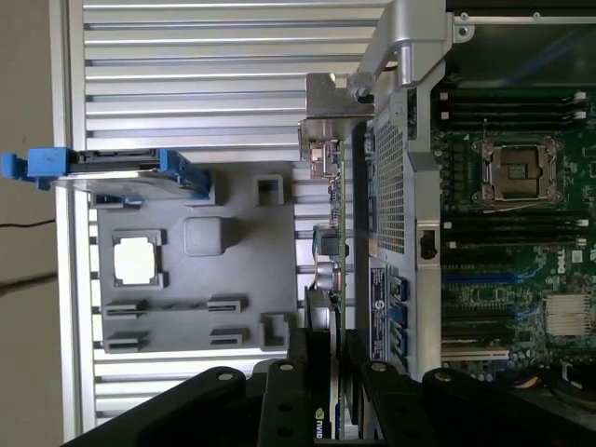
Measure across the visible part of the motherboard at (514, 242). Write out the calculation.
True size ≈ 31.6 cm
Edge pixels: (514, 88), (514, 382)
Size in pixels = 382 − 88 = 294 px
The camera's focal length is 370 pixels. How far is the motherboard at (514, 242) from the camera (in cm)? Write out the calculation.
Depth = focal length × true size ÷ size in pixels = 370 × 31.6 ÷ 294 = 39.8 cm
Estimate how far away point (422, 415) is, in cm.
8.6
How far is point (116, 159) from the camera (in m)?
0.260
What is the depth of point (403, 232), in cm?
27.5
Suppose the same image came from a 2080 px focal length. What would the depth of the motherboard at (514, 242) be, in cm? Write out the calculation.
Depth = focal length × true size ÷ size in pixels = 2080 × 31.6 ÷ 294 = 223.6 cm
